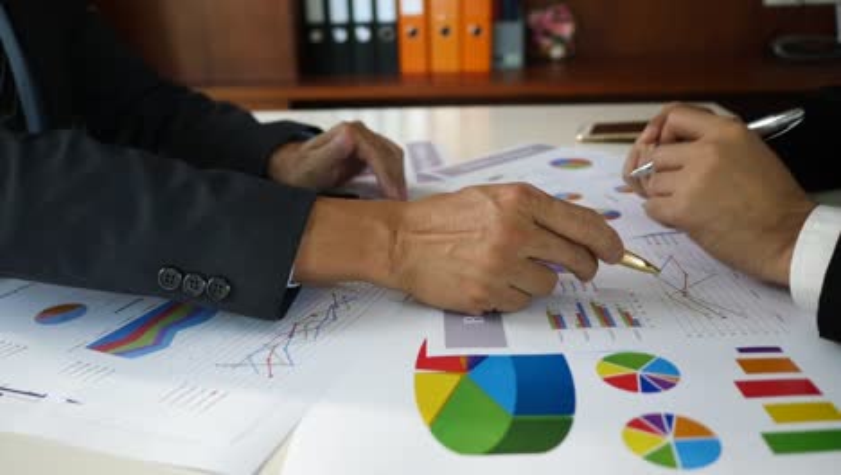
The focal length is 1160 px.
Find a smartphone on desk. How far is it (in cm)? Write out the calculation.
Location: (611, 132)
Opposite edges: (575, 135), (644, 128)
Size in the image = sqrt((644 - 575)^2 + (135 - 128)^2) = 69 px
True size ≈ 6.0 cm
Depth = focal length * true size / size in the image = 1160 * 6.0 / 69 = 100.9 cm
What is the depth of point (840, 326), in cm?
57.7
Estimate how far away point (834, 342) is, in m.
0.585
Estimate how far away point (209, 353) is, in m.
0.591
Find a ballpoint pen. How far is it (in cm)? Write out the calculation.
Location: (757, 126)
Opposite edges: (631, 175), (804, 114)
Size in the image = sqrt((804 - 631)^2 + (175 - 114)^2) = 183 px
True size ≈ 12.6 cm
Depth = focal length * true size / size in the image = 1160 * 12.6 / 183 = 79.9 cm
